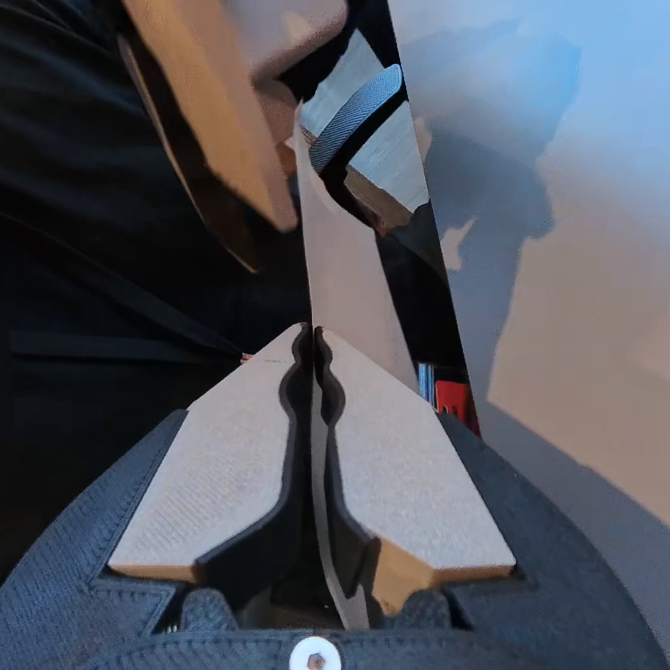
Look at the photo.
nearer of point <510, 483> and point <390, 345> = point <510, 483>
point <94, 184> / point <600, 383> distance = 32.0 cm
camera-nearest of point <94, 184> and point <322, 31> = point <322, 31>
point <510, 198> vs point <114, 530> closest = point <114, 530>
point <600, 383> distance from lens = 15.8 cm
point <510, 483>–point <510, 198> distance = 20.0 cm
